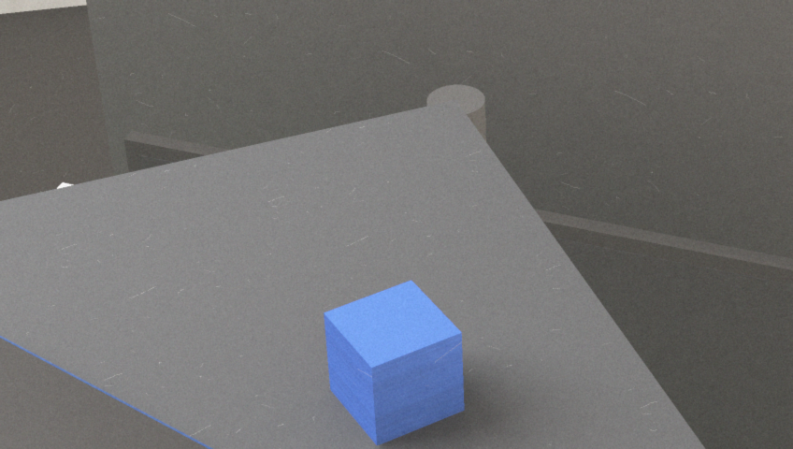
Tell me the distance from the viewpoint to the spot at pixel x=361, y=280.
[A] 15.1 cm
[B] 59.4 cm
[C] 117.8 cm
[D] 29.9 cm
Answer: B
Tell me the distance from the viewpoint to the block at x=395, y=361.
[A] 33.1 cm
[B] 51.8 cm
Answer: B
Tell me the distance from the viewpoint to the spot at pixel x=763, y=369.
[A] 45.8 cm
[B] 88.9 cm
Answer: B
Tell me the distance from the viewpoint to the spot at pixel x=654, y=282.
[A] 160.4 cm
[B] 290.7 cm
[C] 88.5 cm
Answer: C
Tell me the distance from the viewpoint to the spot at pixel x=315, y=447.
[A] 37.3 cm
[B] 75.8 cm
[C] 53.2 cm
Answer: C
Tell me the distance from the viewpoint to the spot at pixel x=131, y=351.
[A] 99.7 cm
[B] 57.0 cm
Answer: B
